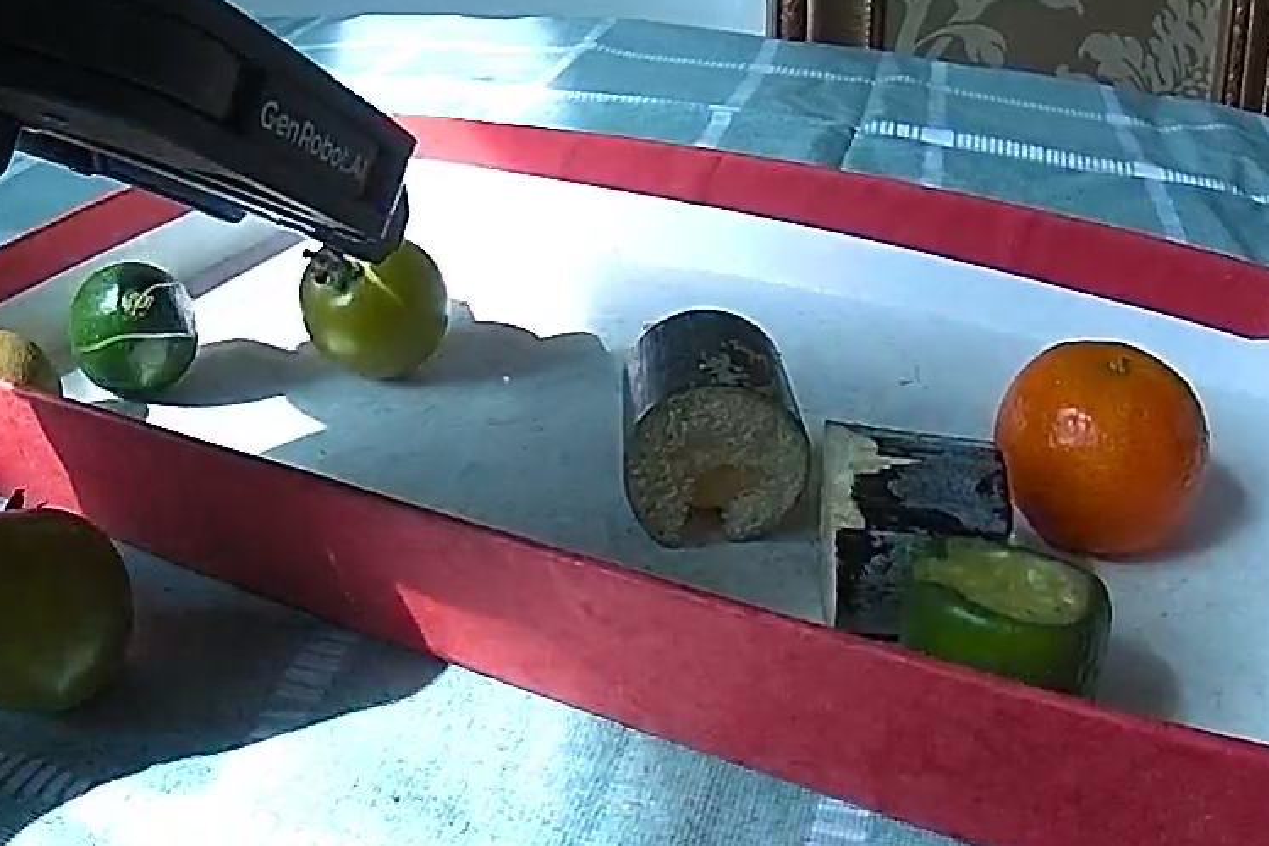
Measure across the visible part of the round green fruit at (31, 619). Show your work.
True span ~ 3.3 cm
Endpoints: (22, 711), (42, 511)
Span in the image = sqrt((42 - 22)**2 + (711 - 511)**2) = 201 px
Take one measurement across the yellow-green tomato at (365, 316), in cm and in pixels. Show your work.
True span ~ 3.3 cm
Endpoints: (307, 327), (447, 301)
Span in the image = sqrt((447 - 307)**2 + (327 - 301)**2) = 142 px
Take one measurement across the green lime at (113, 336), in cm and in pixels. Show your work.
True span ~ 2.9 cm
Endpoints: (70, 347), (193, 317)
Span in the image = sqrt((193 - 70)**2 + (347 - 317)**2) = 127 px
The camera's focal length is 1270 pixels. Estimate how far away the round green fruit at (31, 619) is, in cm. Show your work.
Distance = focal length * true span / span in the image = 1270 * 3.3 / 201 = 20.9 cm
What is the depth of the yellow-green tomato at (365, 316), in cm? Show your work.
Distance = focal length * true span / span in the image = 1270 * 3.3 / 142 = 29.5 cm
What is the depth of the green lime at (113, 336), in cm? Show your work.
Distance = focal length * true span / span in the image = 1270 * 2.9 / 127 = 29.0 cm
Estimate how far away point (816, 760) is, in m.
0.177
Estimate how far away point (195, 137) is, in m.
0.145
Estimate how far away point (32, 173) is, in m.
0.482
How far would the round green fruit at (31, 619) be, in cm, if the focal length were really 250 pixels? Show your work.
Distance = focal length * true span / span in the image = 250 * 3.3 / 201 = 4.1 cm
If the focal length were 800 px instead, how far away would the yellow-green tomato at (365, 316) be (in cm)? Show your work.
Distance = focal length * true span / span in the image = 800 * 3.3 / 142 = 18.6 cm
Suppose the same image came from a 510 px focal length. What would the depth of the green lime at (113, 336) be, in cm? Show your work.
Distance = focal length * true span / span in the image = 510 * 2.9 / 127 = 11.6 cm
